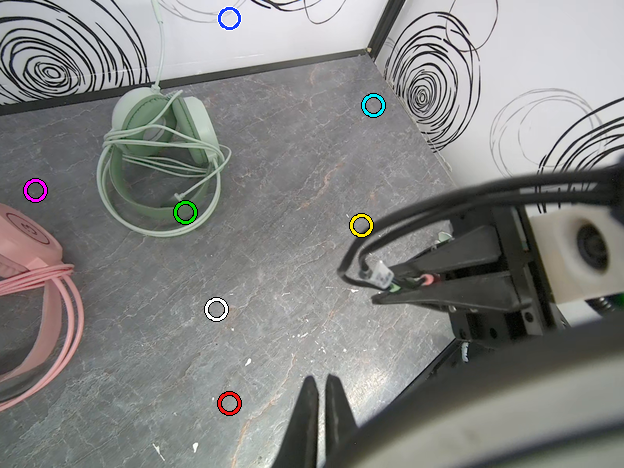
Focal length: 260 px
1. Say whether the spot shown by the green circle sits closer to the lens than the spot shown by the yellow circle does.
Yep.
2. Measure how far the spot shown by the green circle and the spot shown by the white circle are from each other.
Approximately 15.9cm.
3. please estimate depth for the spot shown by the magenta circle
Approximately 42.3cm.
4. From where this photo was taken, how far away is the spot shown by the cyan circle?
Approximately 70.2cm.
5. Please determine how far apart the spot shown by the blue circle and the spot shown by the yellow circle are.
Approximately 47.7cm.
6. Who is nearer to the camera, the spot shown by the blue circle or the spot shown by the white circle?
The spot shown by the white circle.
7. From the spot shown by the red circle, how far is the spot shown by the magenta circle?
Approximately 42.6cm.
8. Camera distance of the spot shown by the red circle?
Approximately 39.3cm.
